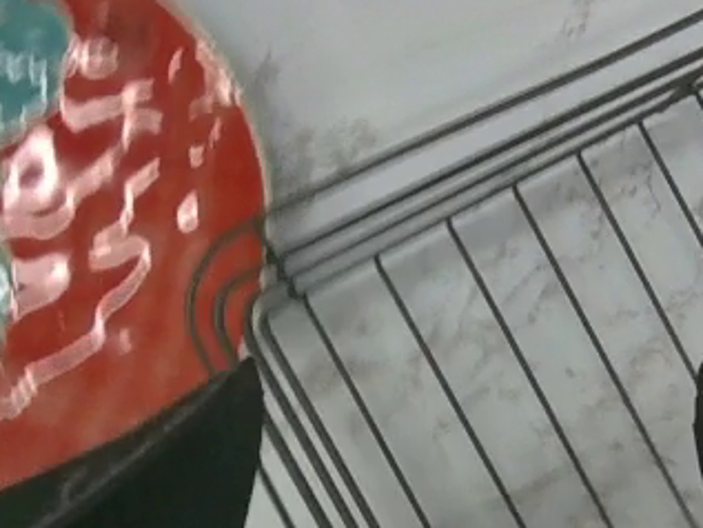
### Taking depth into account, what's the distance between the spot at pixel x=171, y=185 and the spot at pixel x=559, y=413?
0.172 meters

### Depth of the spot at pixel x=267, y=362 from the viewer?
0.332 meters

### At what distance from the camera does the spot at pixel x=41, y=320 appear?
0.313 meters

